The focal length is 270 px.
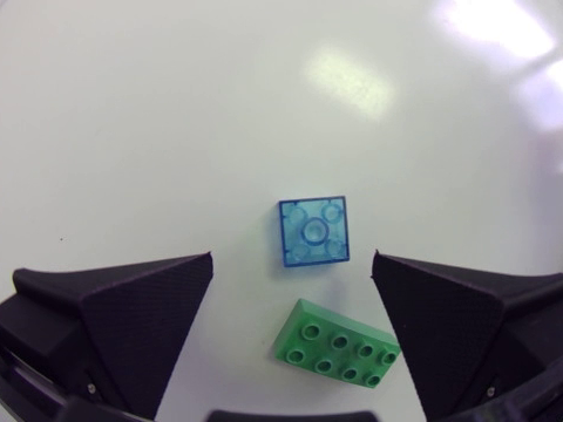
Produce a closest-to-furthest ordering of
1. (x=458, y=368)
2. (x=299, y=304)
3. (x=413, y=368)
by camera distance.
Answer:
1. (x=458, y=368)
2. (x=413, y=368)
3. (x=299, y=304)

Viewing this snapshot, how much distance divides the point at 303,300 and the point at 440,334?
0.274 feet

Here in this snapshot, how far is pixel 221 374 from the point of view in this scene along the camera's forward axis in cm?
13.9

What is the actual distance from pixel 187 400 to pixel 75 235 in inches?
5.15

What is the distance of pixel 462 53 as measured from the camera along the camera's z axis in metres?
0.140

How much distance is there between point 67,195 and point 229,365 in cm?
14.9

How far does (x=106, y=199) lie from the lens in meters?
0.136

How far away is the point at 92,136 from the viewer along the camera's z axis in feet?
0.443

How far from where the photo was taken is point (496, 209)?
0.142m

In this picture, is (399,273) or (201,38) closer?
(399,273)

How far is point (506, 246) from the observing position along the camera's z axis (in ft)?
0.468

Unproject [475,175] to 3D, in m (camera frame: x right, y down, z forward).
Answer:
(0.128, -0.021, 0.141)

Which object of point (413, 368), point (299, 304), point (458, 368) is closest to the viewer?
point (458, 368)

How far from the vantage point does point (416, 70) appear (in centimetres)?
13.9

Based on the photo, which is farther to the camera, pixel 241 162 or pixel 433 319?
pixel 241 162

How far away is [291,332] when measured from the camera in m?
0.120

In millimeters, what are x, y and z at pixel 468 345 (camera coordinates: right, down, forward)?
(46, 35, 48)

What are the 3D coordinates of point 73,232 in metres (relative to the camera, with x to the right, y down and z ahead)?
(-0.137, 0.017, 0.135)

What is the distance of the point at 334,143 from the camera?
0.139 metres

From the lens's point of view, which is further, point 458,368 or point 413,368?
point 413,368

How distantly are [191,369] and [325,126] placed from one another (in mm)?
166

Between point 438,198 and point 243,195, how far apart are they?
0.374ft

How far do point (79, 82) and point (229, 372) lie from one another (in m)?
0.220
